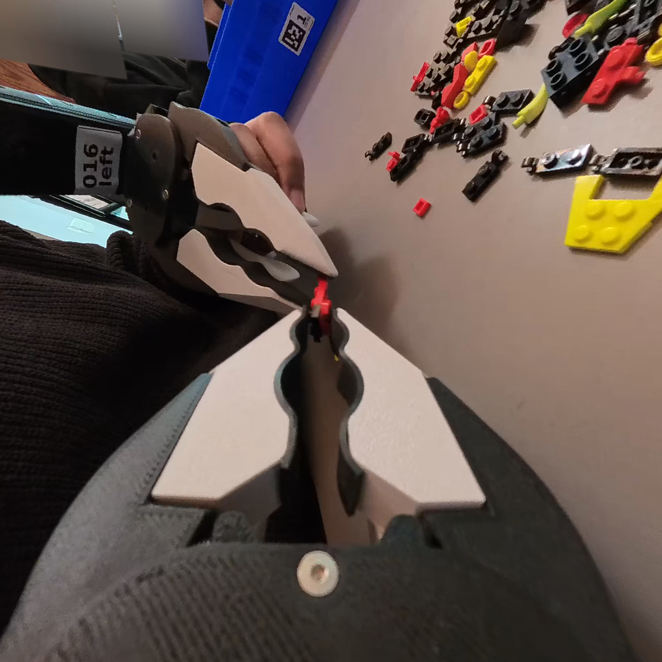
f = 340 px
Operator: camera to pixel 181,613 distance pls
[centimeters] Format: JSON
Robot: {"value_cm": 4}
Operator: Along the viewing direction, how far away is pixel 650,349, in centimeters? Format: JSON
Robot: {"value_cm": 10}
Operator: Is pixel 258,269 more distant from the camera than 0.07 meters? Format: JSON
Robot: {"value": true}
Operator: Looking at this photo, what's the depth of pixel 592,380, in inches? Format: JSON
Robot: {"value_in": 4}
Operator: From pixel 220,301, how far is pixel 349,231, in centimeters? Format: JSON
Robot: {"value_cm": 18}
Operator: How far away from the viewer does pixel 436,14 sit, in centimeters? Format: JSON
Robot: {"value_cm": 23}
